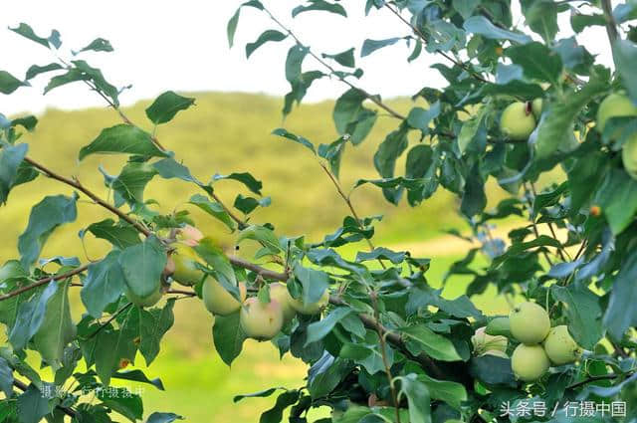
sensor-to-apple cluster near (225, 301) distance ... 118.2 cm
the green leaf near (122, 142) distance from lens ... 115.1 cm
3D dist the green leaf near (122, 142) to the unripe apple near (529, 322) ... 44.3 cm
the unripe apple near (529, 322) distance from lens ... 125.2 cm
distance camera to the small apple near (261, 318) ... 119.1 cm
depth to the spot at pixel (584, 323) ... 122.0 cm
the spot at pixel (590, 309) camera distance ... 122.8 cm
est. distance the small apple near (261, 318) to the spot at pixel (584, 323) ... 31.8 cm
